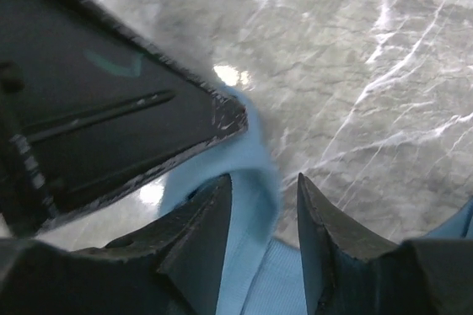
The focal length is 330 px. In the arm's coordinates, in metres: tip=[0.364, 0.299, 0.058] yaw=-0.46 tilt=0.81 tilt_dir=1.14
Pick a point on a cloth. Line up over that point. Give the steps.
Cloth: pixel (261, 304)
Going straight down, the gripper lands at: (268, 172)
Offset right in the image ≈ -0.005 m
Offset up in the image ≈ -0.083 m
Image right, in the arm's axes = (cos(yaw), sin(yaw)) = (cos(-0.46), sin(-0.46)) = (0.896, -0.444)
Image up, in the arm's axes = (-sin(yaw), cos(yaw)) = (0.444, 0.896)
Move = offset right × image right + offset up × image up = -0.005 × (0.896, -0.444) + (-0.083) × (0.444, 0.896) = (-0.041, -0.072) m
Goal = tip + move = (0.364, 0.299) + (-0.041, -0.072) = (0.323, 0.227) m
Distance to move = √((-0.041)² + (-0.072)²) = 0.083 m
Lined up before moving (within 0.02 m)? 0.083 ≥ 0.02, so no
